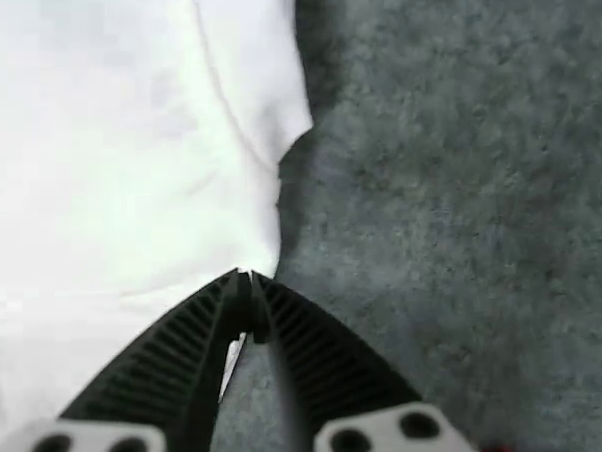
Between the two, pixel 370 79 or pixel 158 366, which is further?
pixel 370 79

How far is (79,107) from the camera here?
0.127 meters

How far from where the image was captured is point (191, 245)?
147mm

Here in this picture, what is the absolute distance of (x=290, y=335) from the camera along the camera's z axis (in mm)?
102

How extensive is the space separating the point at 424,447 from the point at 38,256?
0.136m

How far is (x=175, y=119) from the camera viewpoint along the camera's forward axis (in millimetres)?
127

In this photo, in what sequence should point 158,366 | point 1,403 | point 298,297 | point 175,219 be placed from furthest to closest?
point 1,403 → point 175,219 → point 298,297 → point 158,366

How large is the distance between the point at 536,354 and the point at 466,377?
2.6 centimetres

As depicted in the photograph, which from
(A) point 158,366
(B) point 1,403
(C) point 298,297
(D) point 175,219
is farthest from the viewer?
(B) point 1,403

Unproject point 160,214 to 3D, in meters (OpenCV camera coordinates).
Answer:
(-0.044, -0.004, 0.142)

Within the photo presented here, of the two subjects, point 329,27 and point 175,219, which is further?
point 175,219

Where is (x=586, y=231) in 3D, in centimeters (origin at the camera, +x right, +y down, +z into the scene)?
(8.9, 0.2, 14.4)

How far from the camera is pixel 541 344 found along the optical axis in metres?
0.165

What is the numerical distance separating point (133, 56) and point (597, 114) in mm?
128

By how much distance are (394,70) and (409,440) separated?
91mm

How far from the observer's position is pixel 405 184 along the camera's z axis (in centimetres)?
13.8

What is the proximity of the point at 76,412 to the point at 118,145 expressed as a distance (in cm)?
7.8

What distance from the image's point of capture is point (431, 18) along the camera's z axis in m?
0.116

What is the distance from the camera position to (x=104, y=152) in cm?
13.3

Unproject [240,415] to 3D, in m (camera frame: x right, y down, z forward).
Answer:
(-0.025, 0.077, 0.187)

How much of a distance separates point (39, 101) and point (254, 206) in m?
0.068

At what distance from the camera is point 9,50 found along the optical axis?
122 millimetres

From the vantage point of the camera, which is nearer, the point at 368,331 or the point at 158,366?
the point at 158,366
